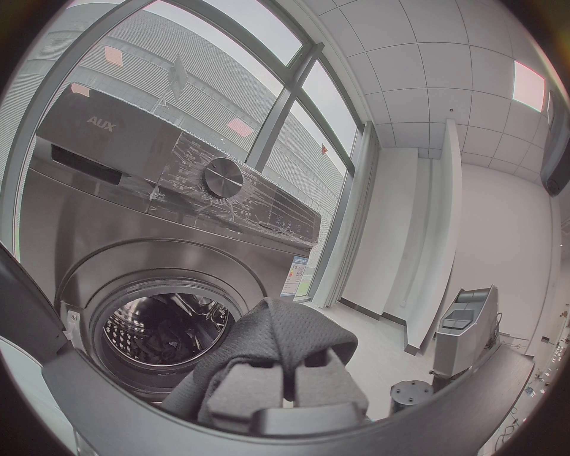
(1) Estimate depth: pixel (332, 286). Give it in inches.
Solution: 71.6 inches
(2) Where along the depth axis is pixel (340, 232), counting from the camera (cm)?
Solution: 191.1 centimetres
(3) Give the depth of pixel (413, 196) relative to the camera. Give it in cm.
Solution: 196.6 centimetres
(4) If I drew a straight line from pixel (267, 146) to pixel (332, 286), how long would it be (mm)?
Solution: 1706 millimetres
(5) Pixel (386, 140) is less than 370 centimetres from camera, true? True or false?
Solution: true
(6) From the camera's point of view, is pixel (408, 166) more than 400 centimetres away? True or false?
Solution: false
